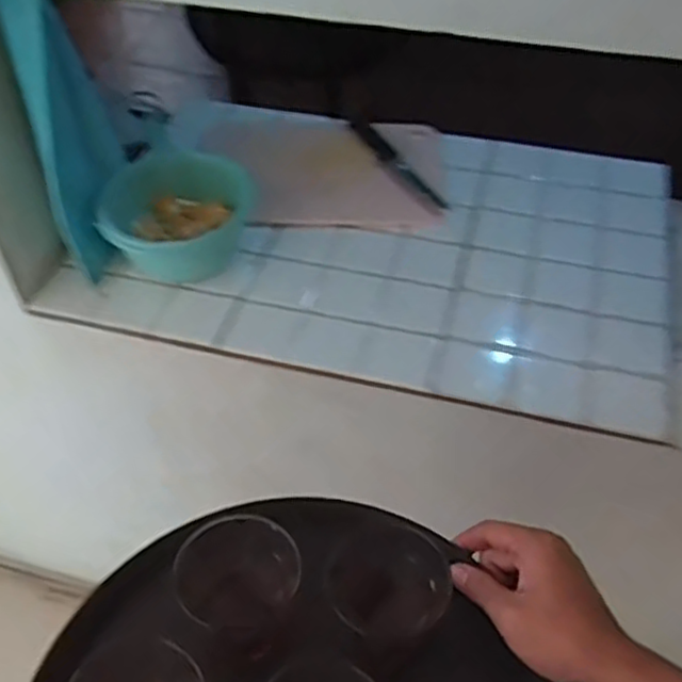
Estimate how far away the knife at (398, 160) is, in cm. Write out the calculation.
Opposite edges: (350, 118), (442, 210)
Actual size across the view ≈ 18.7 cm
Apparent size = √((442 − 350)² + (210 − 118)²) = 130 px
Focal length ≈ 760 px
Distance from the camera = focal length × actual size ÷ apparent size = 760 × 18.7 ÷ 130 = 109.3 cm
